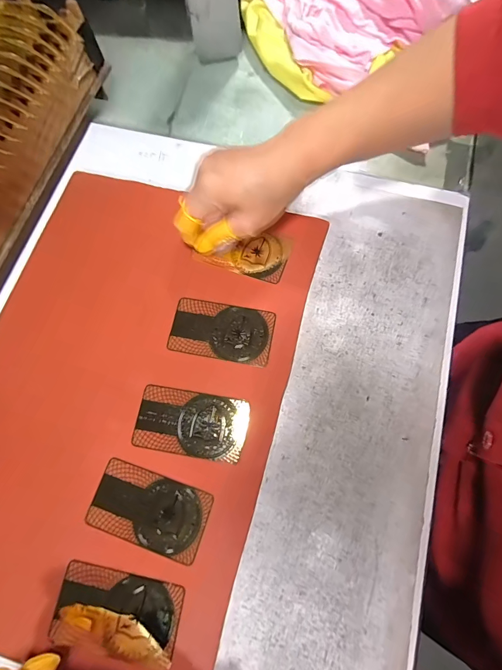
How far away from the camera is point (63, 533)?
9.87 inches

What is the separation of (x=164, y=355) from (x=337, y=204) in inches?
8.69

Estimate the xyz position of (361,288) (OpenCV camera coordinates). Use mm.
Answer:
(99, -42, 305)

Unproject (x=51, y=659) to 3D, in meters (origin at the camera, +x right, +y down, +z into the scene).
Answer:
(-0.122, 0.197, 0.207)

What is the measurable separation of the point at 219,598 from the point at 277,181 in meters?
0.30

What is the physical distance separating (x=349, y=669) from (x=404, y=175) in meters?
0.41

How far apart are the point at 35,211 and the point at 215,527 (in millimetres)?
331

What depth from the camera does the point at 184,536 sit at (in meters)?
0.24

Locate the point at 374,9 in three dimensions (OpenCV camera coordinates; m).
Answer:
(0.138, -0.363, 0.380)

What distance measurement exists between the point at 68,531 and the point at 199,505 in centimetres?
9.8

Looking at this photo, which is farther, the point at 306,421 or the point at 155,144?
the point at 155,144

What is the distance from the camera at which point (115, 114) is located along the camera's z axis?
0.39 metres

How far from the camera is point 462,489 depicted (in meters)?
0.30

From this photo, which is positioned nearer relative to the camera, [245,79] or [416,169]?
[416,169]

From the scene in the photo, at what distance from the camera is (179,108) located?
1.262 feet

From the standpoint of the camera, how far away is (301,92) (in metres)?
0.37

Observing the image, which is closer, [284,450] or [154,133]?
[284,450]

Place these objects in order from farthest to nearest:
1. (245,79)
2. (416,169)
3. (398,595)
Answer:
(245,79)
(416,169)
(398,595)

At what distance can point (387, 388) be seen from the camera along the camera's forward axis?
10.89 inches

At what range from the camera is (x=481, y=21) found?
8.33 inches

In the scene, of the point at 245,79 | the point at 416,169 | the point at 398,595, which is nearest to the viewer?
the point at 398,595

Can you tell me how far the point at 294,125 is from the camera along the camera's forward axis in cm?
26.0

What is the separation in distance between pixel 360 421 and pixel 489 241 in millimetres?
1229
